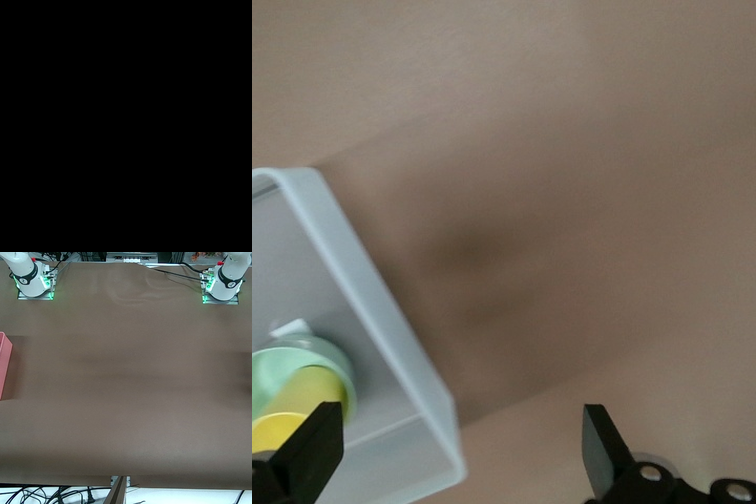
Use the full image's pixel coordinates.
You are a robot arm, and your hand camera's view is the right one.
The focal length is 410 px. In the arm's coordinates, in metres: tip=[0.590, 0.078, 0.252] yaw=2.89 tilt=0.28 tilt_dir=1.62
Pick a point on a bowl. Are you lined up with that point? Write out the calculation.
Bowl: pixel (257, 373)
Going straight down, the gripper lands at: (456, 229)
Error right in the picture ≈ -0.210 m
Error up in the picture ≈ -0.135 m
Picture right, in the arm's axes = (cos(yaw), sin(yaw)) = (cos(2.89), sin(2.89)) = (-0.969, 0.249)
Picture up, in the arm's axes = (-sin(yaw), cos(yaw)) = (-0.249, -0.969)
Move = error right · picture right + error up · picture up = -0.210 · (-0.969, 0.249) + (-0.135) · (-0.249, -0.969) = (0.237, 0.079) m
Target = tip + move = (0.590, 0.078) + (0.237, 0.079) = (0.827, 0.157) m
Length of the move = √(0.237² + 0.079²) = 0.250 m
Lined up (within 0.02 m)? 0.250 ≥ 0.02, so no
